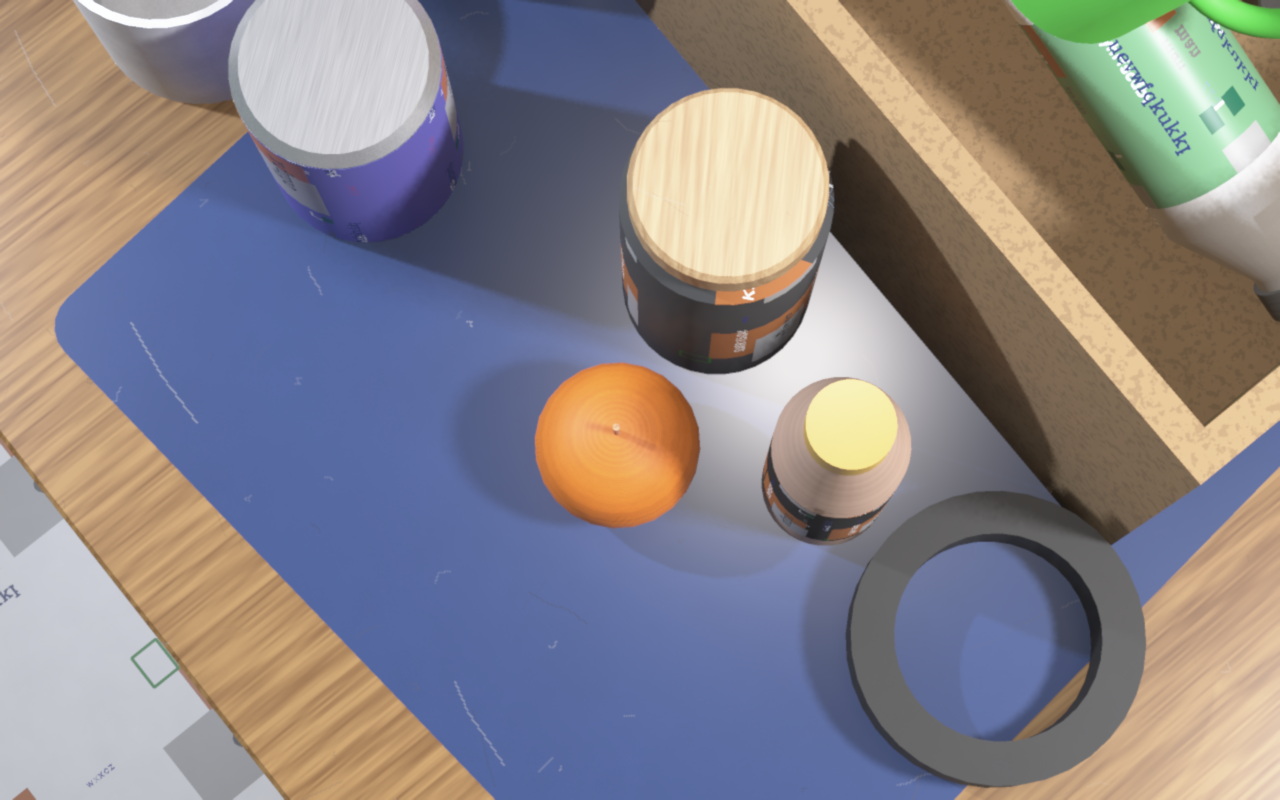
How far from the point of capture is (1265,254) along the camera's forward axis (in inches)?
34.92

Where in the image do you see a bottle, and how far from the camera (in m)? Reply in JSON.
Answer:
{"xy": [834, 460], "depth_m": 0.793}

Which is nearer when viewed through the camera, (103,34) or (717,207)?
(717,207)

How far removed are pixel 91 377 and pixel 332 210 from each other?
121mm

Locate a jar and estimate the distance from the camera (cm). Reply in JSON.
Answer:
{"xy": [722, 229], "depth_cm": 79.1}

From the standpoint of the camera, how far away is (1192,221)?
2.884ft

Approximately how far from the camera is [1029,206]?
0.938 metres

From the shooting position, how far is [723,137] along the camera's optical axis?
0.796 m

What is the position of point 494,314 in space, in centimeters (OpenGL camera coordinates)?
(-5.6, 3.3, -93.4)

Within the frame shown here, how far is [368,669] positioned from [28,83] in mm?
267

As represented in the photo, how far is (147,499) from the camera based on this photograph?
3.022 feet

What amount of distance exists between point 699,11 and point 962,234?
0.154 meters

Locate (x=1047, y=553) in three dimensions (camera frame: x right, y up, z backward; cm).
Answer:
(15.1, -5.7, -90.3)

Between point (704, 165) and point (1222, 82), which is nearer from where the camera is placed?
point (704, 165)

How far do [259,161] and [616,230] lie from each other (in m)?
0.142

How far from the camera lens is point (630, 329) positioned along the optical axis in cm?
93.2

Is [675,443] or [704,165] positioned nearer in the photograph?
[704,165]

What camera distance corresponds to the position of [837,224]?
0.921 m

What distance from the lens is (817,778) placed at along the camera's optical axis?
0.900m
